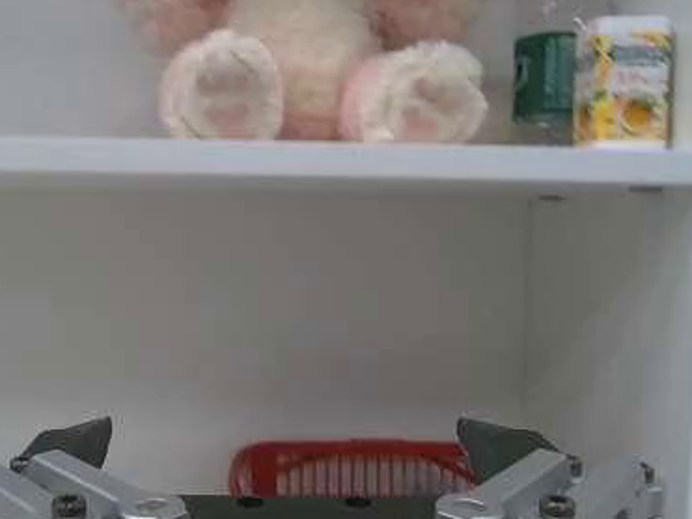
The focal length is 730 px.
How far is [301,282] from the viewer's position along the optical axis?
0.63 meters

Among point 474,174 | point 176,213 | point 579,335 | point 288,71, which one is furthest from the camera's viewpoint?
point 176,213

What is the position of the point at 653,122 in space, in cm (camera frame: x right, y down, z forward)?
(17.6, -7.9, 44.6)

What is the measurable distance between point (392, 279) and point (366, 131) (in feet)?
0.76

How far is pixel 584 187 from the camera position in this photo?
0.47 metres

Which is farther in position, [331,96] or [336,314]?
[336,314]

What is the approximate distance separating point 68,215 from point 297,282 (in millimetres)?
203

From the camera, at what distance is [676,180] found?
418 mm

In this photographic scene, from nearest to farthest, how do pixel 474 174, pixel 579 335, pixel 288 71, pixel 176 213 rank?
pixel 474 174, pixel 288 71, pixel 579 335, pixel 176 213

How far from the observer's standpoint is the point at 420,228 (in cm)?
63.9

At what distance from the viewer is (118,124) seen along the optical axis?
0.60m

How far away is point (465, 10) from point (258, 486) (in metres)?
0.40

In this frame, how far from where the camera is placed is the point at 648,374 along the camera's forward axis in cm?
47.0

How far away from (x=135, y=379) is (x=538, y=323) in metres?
0.34

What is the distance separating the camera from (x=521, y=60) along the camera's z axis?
1.693ft

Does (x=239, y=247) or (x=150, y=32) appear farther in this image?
(x=239, y=247)

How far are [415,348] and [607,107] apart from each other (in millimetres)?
273

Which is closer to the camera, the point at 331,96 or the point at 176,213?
the point at 331,96

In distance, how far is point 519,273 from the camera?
654mm

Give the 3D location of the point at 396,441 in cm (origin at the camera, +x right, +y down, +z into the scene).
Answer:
(4.2, 15.6, 63.6)

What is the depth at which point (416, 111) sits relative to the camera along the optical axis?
0.42 metres

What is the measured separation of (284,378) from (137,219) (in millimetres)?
185

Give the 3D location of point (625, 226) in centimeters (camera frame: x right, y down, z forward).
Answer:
(18.0, -2.1, 50.1)
